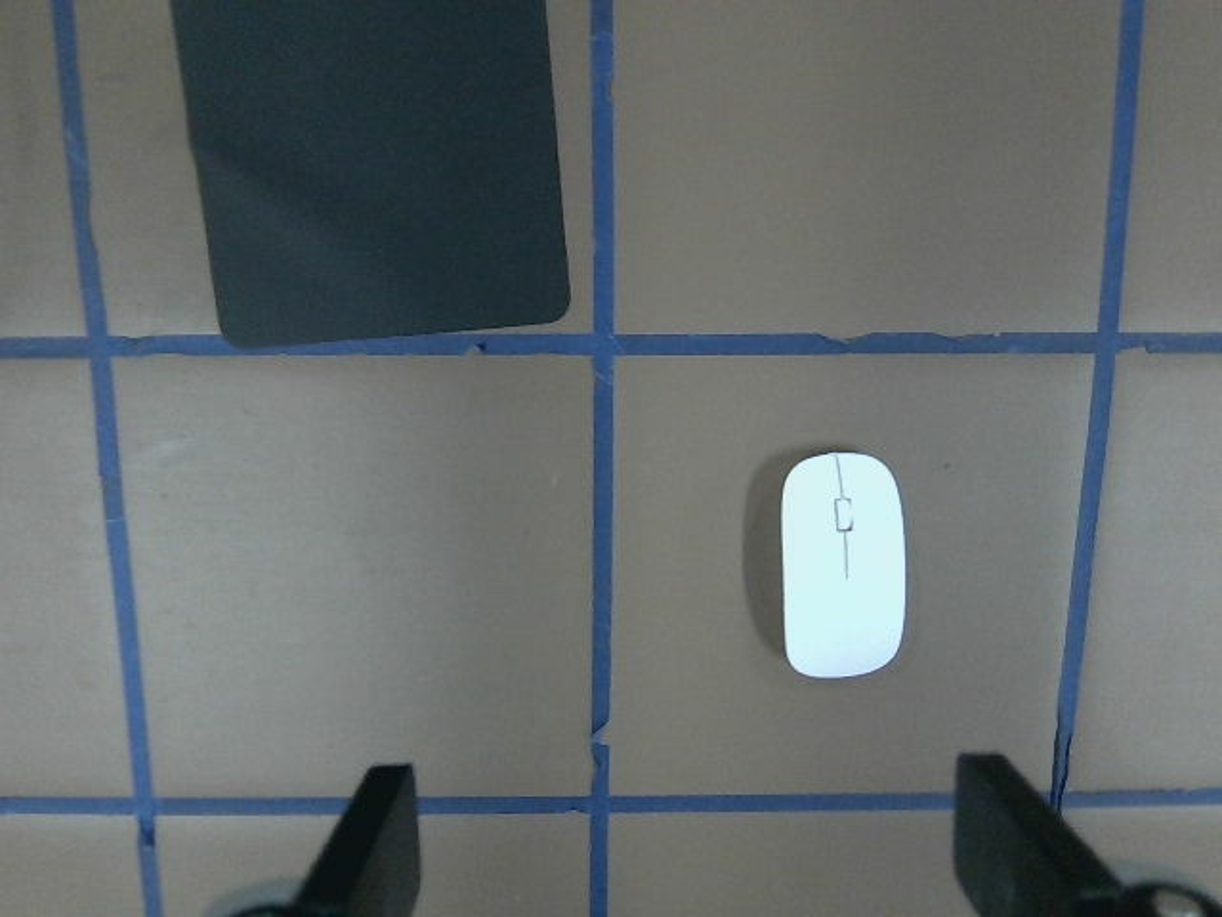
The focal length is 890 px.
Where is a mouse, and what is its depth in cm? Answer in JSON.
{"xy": [842, 514], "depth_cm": 41.3}
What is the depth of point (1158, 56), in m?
0.395
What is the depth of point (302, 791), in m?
0.463
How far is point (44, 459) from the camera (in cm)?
42.4
